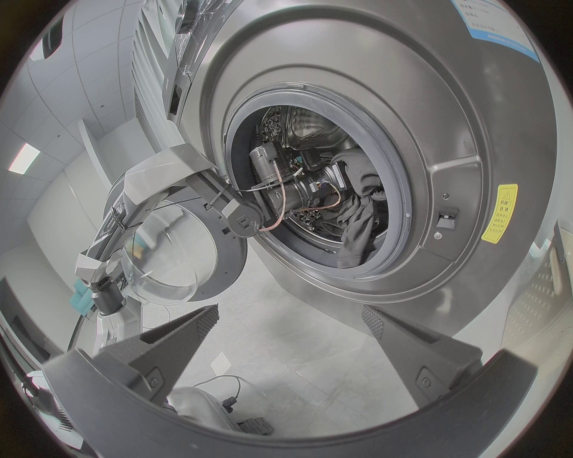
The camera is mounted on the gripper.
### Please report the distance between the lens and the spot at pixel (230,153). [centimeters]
24.3

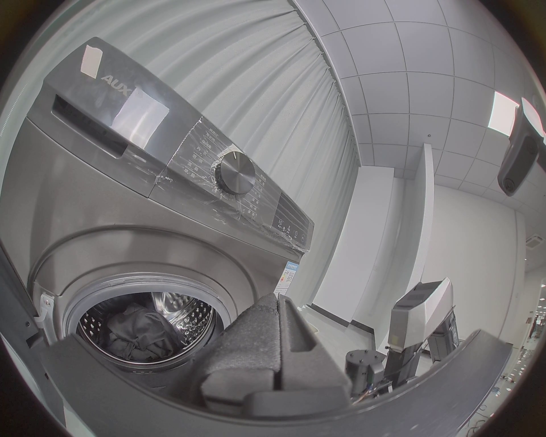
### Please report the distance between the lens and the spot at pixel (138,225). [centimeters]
12.8

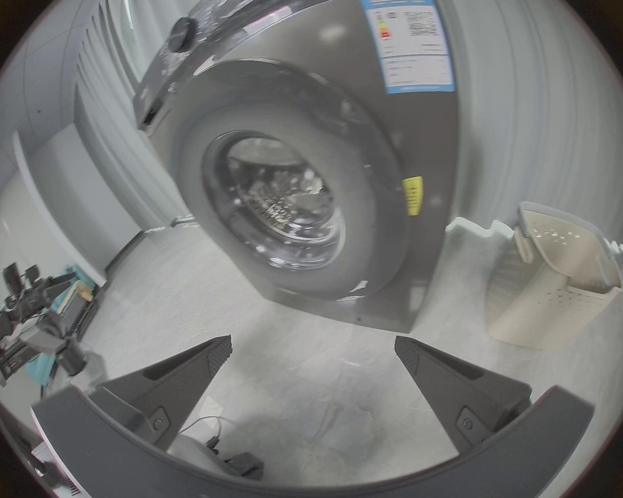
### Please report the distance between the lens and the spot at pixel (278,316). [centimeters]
68.6

